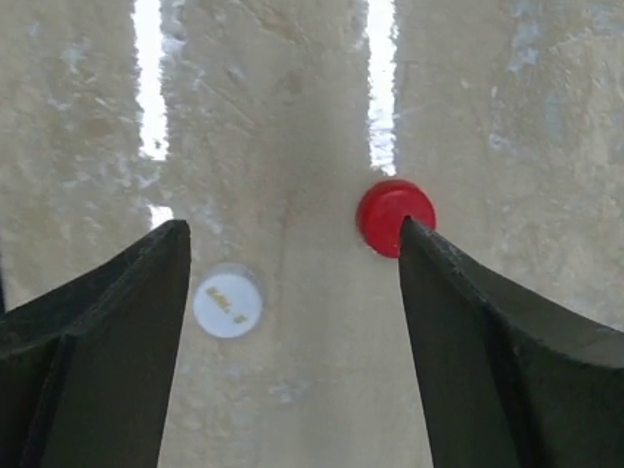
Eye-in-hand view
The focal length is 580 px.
<question>If the red cap at [394, 201] and the white cap at [229, 301] got mixed up and traded places, where would the white cap at [229, 301] sit relative to the red cap at [394, 201] afterward, left or right?</question>
<answer>right</answer>
<question>Suppose the robot is aiming for the white cap at [229, 301] but is positioned above the red cap at [394, 201] by mistake. To fix this, should it move right or left?</question>
<answer>left</answer>
